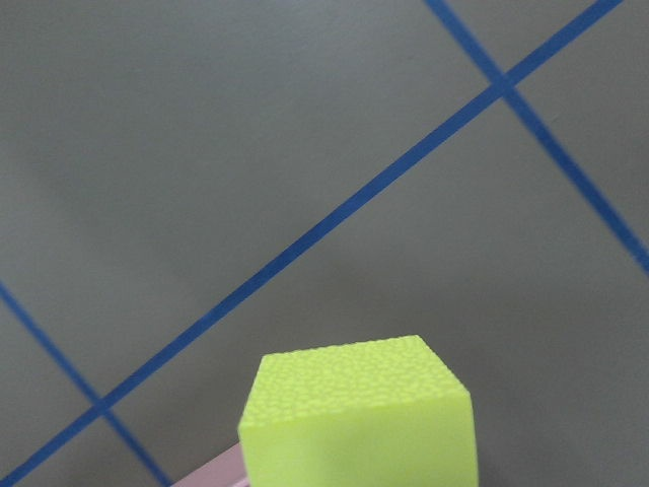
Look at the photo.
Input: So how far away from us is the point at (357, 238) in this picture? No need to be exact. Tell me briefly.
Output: 329 millimetres, roughly.
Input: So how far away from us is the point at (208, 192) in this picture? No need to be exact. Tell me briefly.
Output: 340 millimetres, roughly.
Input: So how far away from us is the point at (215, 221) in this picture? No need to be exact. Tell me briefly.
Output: 342 millimetres, roughly.
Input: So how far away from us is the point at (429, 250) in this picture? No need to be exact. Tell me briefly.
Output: 323 millimetres, roughly.
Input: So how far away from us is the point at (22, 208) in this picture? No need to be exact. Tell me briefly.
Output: 364 millimetres, roughly.
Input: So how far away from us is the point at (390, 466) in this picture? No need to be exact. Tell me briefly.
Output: 103 millimetres, roughly.
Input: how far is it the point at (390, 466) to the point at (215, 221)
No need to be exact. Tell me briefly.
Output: Estimated: 265 millimetres.
